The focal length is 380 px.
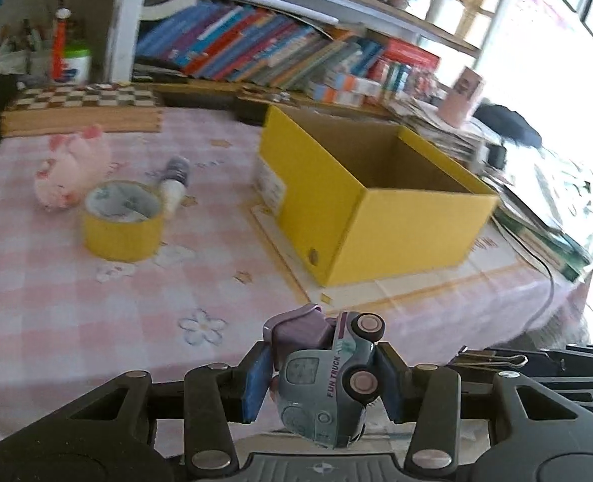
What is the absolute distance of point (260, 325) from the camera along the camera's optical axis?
12.53 inches

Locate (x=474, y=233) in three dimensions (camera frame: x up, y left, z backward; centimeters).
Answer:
(1.2, -23.4, -45.8)

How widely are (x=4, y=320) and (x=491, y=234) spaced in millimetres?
714

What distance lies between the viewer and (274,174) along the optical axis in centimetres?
45.5

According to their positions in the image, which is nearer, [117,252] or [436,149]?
[117,252]

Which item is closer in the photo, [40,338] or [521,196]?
[40,338]

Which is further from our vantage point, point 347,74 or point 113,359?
point 347,74

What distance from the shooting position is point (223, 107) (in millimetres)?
788

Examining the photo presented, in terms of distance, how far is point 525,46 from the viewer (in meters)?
1.34

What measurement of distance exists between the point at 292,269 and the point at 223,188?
0.17m

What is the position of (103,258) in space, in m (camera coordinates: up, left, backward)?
(-0.014, 0.185, -0.326)

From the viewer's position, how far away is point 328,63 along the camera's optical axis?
2.883 ft

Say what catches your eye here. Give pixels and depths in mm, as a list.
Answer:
- grey-blue toy truck (327,392): 125 mm

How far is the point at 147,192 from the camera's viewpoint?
0.36 meters

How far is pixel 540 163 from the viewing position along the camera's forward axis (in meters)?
1.52

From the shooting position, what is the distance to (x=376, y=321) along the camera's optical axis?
147 mm

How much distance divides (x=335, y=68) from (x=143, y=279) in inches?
30.84

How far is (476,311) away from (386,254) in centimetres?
18.3
